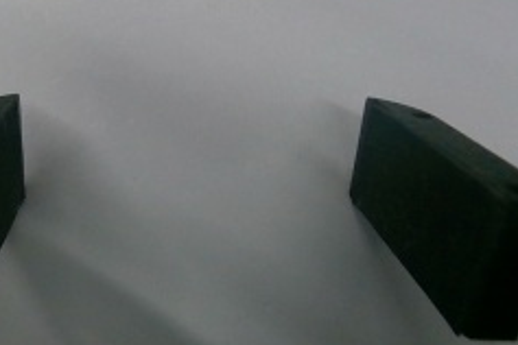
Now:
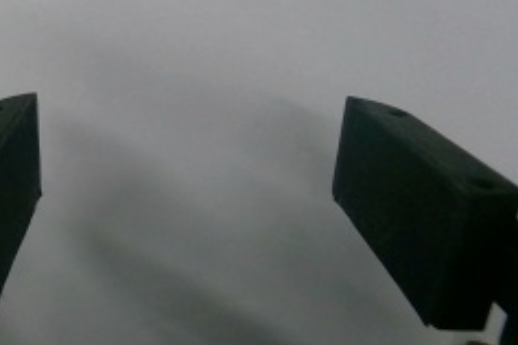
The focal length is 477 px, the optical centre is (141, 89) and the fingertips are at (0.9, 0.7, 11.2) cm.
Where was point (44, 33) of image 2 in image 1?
[47, 34]
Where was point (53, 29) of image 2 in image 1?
[58, 30]
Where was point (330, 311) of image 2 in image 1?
out of view
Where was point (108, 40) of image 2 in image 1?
[118, 44]
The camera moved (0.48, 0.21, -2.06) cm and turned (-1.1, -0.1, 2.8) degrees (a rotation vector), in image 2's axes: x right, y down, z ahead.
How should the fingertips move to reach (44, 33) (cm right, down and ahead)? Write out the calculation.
Match in image 1: (47, 34)
Lens distortion: small
Corrected for the turn = (47, 34) rotated by (1.1, 0.1, -2.8) degrees = (45, 29)
Shift in y = 29 − 33 = -4 px, too small to triangulate
Depth by eye ≈ 14.5 cm
Right of the camera = (x − centre x) × depth ÷ focal length = (44 − 141) × 14.5 ÷ 477 = -2.9 cm
Down from the camera = (y − centre y) × depth ÷ focal length = (33 − 89) × 14.5 ÷ 477 = -1.7 cm
Offset = (right, down, depth) − fingertips = (-2.9, -1.7, 14.5) − (0.9, 0.7, 11.2) = (-3.8, -2.4, 3.3) cm
Between the fingers? no
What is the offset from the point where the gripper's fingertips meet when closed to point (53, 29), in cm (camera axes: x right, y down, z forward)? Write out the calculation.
Match in image 1: (58, 30)
Lens distortion: small
Corrected for the turn = (58, 30) rotated by (1.1, 0.1, -2.8) degrees = (56, 25)
Shift in y = 25 − 29 = -4 px, too small to triangulate
Depth by eye ≈ 14.5 cm
Right of the camera = (x − centre x) × depth ÷ focal length = (53 − 141) × 14.5 ÷ 477 = -2.7 cm
Down from the camera = (y − centre y) × depth ÷ focal length = (29 − 89) × 14.5 ÷ 477 = -1.8 cm
Offset = (right, down, depth) − fingertips = (-2.7, -1.8, 14.5) − (0.9, 0.7, 11.2) = (-3.6, -2.5, 3.3) cm
Between the fingers? no
